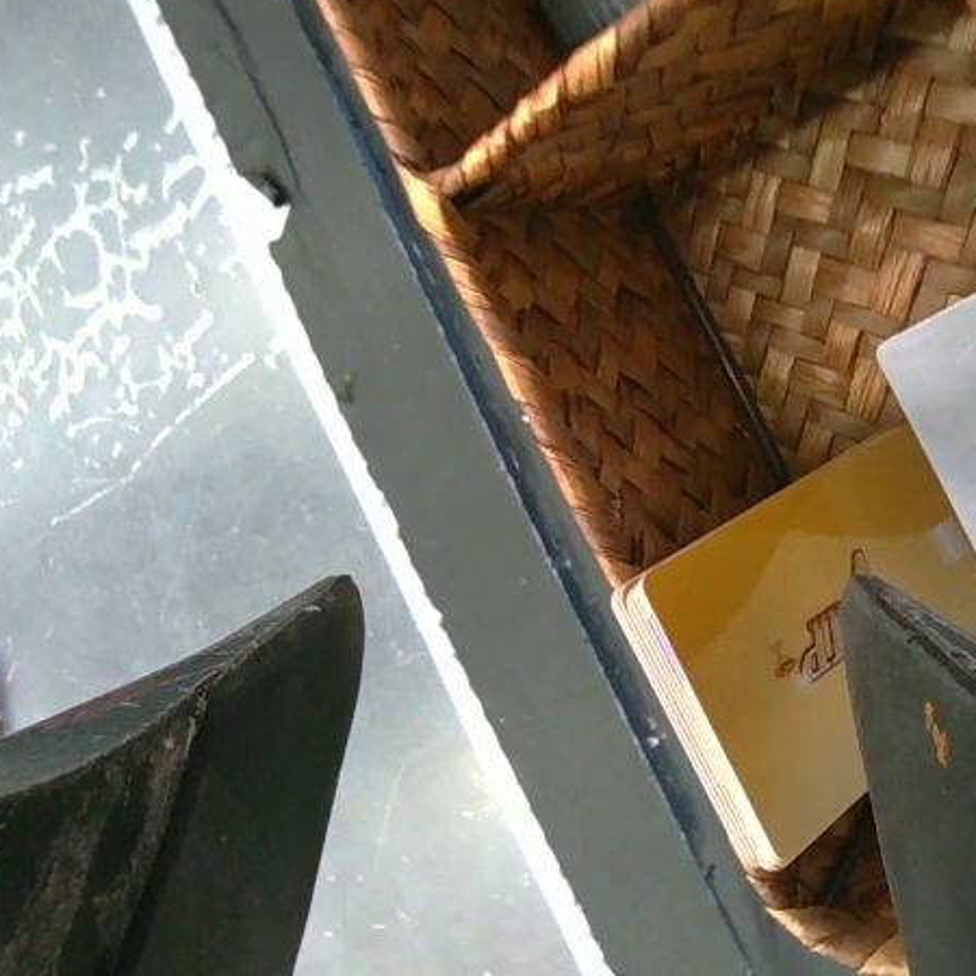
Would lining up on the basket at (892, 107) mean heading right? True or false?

true

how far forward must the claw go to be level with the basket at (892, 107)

about 100mm

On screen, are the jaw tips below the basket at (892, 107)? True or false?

true

